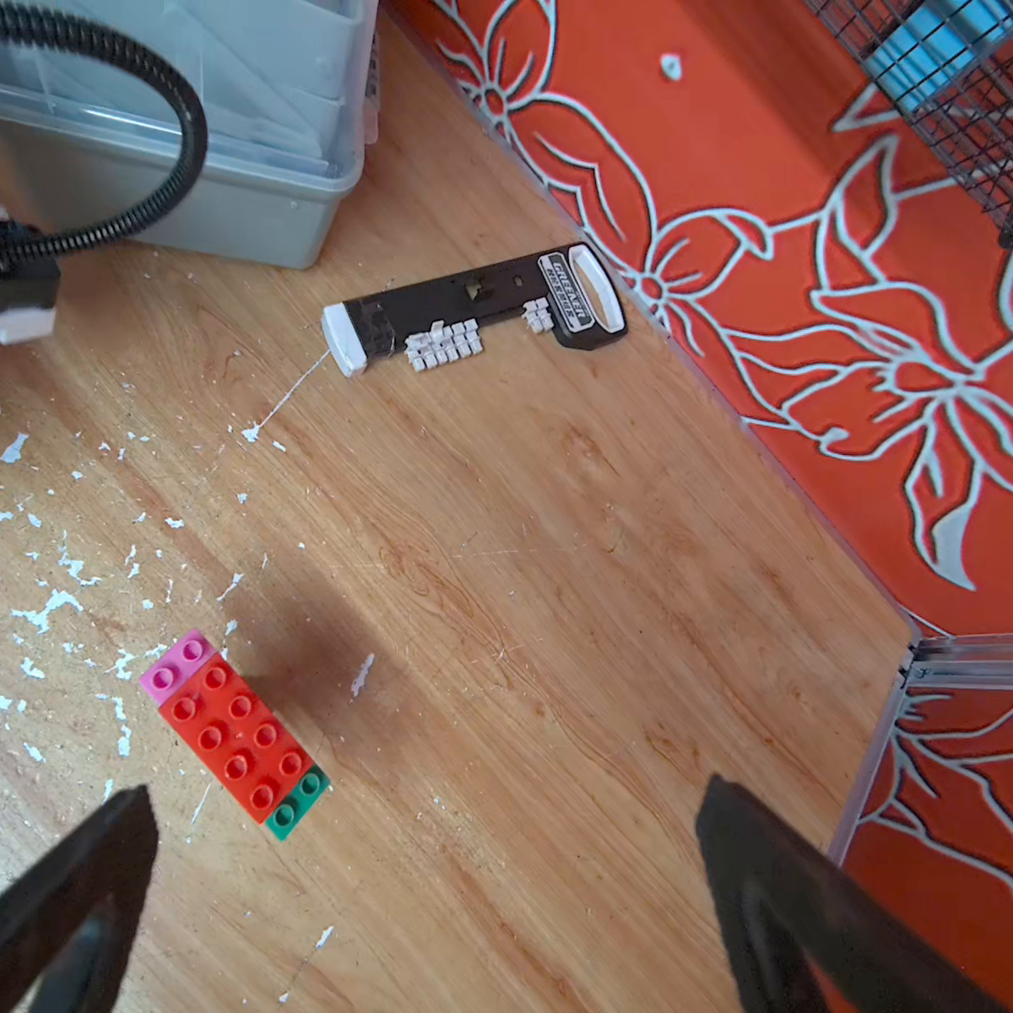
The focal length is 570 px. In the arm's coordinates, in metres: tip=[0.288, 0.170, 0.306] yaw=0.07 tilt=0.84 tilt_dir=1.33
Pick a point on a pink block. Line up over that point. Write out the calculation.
Pink block: pixel (184, 659)
Going straight down, the gripper lands at: (303, 740)
Error right in the image ~ -0.055 m
Error up in the image ~ 0.032 m
Image right, in the arm's axes = (cos(yaw), sin(yaw)) = (cos(0.07), sin(0.07)) = (0.998, 0.070)
Image up, in the arm's axes = (-sin(yaw), cos(yaw)) = (-0.070, 0.998)
Move = error right * image right + error up * image up = -0.055 * (0.998, 0.070) + 0.032 * (-0.070, 0.998) = (-0.057, 0.028) m
New position = tip + move = (0.288, 0.170) + (-0.057, 0.028) = (0.231, 0.198) m
Distance to move = sqrt((-0.057)**2 + 0.028**2) = 0.064 m
Lined up before the move (within 0.02 m)? 0.064 >= 0.02, so no
